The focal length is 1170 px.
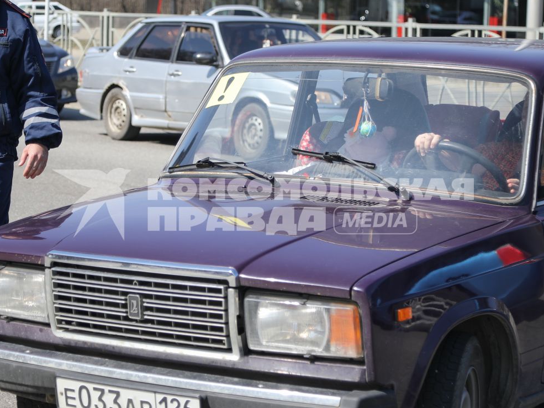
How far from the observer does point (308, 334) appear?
359cm

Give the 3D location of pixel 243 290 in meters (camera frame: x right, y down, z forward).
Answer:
(-0.09, 0.27, 3.64)

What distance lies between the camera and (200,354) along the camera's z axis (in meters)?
3.70

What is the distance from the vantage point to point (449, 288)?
3751 mm

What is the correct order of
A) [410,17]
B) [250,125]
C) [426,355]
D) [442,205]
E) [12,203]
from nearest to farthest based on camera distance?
[426,355] → [442,205] → [250,125] → [12,203] → [410,17]

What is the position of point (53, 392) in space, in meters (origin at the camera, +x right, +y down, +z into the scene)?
(-0.73, 0.63, 3.91)

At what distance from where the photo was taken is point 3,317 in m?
4.14

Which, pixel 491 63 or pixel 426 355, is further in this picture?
pixel 491 63

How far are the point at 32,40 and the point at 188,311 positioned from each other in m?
2.28

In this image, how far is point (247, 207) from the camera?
14.4 ft

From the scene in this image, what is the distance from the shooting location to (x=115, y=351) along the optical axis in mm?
3856

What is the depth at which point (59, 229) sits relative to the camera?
4.24 metres

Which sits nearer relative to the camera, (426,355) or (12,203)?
(426,355)

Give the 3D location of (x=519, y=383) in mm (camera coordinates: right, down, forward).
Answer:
(883, 641, 4187)

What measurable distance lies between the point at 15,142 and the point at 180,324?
2210 millimetres

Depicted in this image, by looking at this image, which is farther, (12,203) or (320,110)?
(12,203)

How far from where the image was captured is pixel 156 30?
1527cm

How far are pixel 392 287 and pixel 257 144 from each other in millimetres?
1605

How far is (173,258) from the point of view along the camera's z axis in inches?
148

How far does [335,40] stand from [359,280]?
7.15ft

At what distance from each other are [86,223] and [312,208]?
2.73 ft

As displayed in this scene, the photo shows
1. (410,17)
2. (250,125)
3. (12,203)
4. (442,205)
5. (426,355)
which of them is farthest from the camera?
(410,17)

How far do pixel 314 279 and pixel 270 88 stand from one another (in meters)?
1.87
